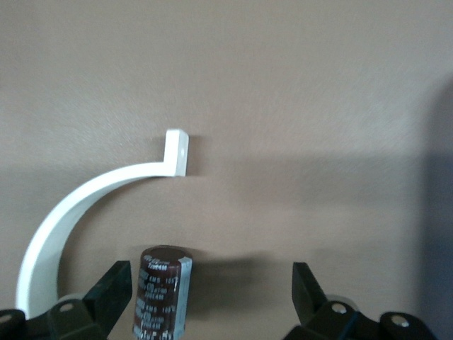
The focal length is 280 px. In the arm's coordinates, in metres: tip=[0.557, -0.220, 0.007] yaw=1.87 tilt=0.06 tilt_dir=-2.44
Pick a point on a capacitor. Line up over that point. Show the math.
Capacitor: at (165, 265)
Going straight down, the gripper lands at: (212, 270)
Offset right in the picture ≈ -0.022 m
Offset up in the picture ≈ 0.013 m
Picture right, in the arm's axes = (cos(yaw), sin(yaw)) = (cos(1.87), sin(1.87)) = (-0.295, 0.956)
Picture up, in the arm's axes = (-sin(yaw), cos(yaw)) = (-0.956, -0.295)
Move = offset right × picture right + offset up × picture up = -0.022 × (-0.295, 0.956) + 0.013 × (-0.956, -0.295) = (-0.006, -0.025) m
Target = tip + move = (0.557, -0.220) + (-0.006, -0.025) = (0.551, -0.245) m
Length of the move = √((-0.006)² + (-0.025)²) = 0.026 m
Lined up before the move (within 0.02 m)? 0.026 ≥ 0.02, so no
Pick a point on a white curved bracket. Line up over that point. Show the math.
White curved bracket: at (37, 295)
Going straight down, the gripper lands at: (212, 270)
Offset right in the picture ≈ -0.103 m
Offset up in the picture ≈ -0.008 m
Picture right, in the arm's axes = (cos(yaw), sin(yaw)) = (cos(1.87), sin(1.87)) = (-0.295, 0.956)
Picture up, in the arm's axes = (-sin(yaw), cos(yaw)) = (-0.956, -0.295)
Move = offset right × picture right + offset up × picture up = -0.103 × (-0.295, 0.956) + (-0.008) × (-0.956, -0.295) = (0.038, -0.096) m
Target = tip + move = (0.557, -0.220) + (0.038, -0.096) = (0.595, -0.316) m
Length of the move = √(0.038² + (-0.096)²) = 0.103 m
Lined up before the move (within 0.02 m)? 0.103 ≥ 0.02, so no
